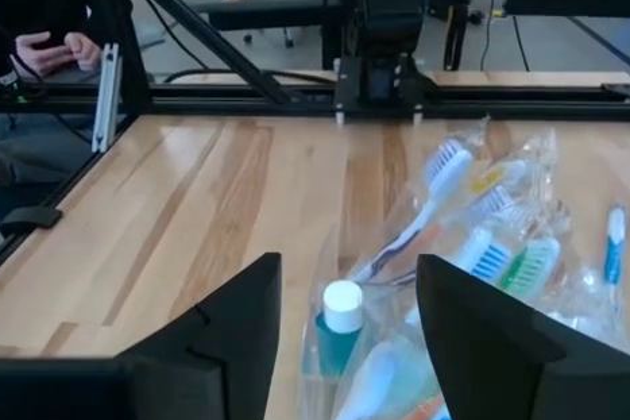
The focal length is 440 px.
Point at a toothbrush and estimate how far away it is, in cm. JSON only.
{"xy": [449, 161], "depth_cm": 21.2}
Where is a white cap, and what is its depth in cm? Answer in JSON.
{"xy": [341, 295], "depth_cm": 24.5}
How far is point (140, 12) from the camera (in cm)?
66.3
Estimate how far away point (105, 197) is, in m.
0.487
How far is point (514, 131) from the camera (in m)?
0.570
